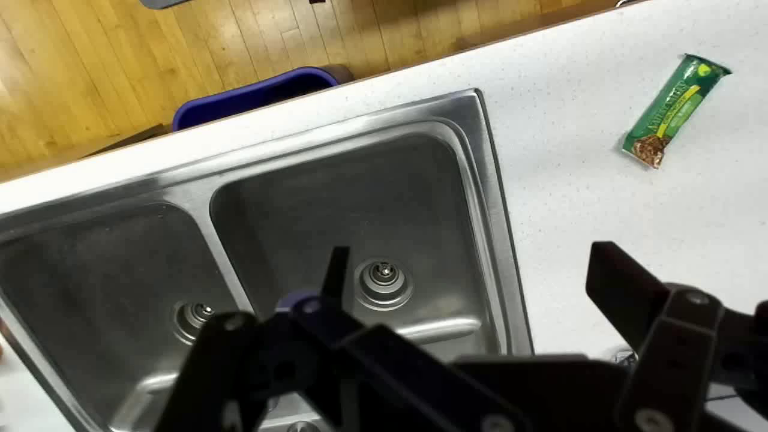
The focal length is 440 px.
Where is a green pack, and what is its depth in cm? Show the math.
Location: (699, 72)
Opposite edges: (658, 95), (688, 118)
Size in pixels = sqrt((688 - 658)^2 + (118 - 95)^2) = 38 px
Real size ≈ 4.3 cm
Distance = focal length * real size / size in pixels = 440 * 4.3 / 38 = 49.8 cm
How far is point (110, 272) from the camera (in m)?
0.827
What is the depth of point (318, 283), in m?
0.812
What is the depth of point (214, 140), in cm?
57.7
